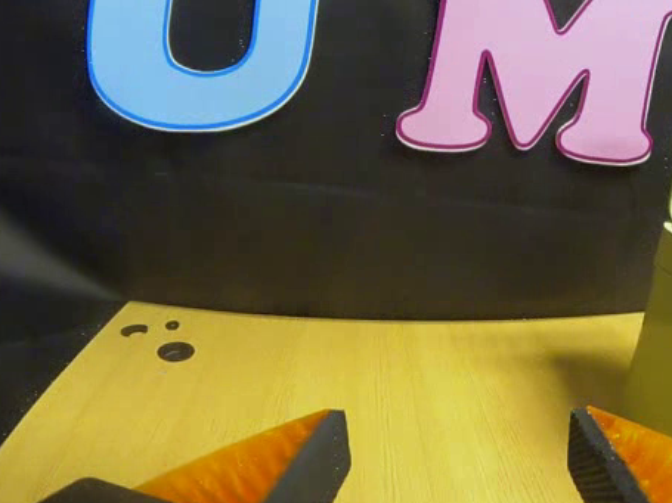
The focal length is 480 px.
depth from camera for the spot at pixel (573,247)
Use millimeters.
585mm.

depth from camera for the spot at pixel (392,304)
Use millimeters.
668mm.

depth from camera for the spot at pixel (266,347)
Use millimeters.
653mm.

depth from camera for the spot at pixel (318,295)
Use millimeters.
668mm.

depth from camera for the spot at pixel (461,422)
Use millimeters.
494mm.

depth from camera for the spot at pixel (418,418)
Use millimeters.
507mm.

